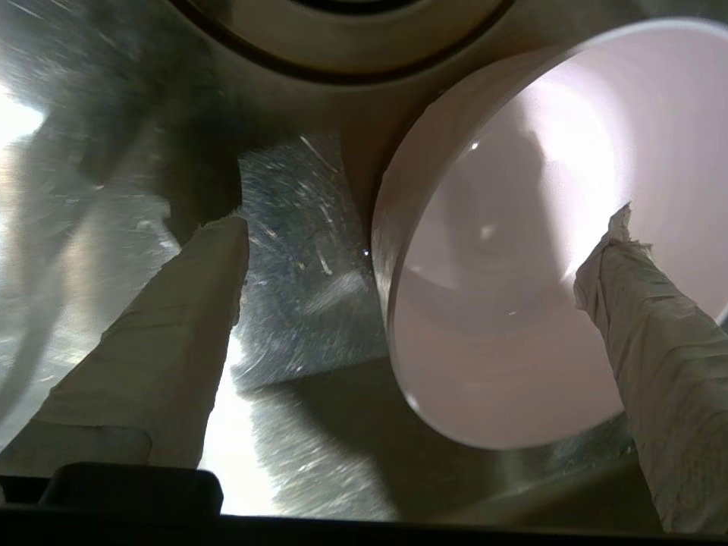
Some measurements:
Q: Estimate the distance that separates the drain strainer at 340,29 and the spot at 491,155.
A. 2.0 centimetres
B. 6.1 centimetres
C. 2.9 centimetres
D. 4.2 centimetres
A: B
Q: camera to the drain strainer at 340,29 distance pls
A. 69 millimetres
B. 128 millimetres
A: B
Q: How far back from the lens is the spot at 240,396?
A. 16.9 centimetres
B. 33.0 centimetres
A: A
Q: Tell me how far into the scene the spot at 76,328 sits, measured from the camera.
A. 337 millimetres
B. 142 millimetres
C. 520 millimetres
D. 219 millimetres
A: B
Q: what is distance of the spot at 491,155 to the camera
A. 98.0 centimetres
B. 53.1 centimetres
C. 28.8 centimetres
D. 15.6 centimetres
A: D
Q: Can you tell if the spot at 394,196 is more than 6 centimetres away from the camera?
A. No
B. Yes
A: B
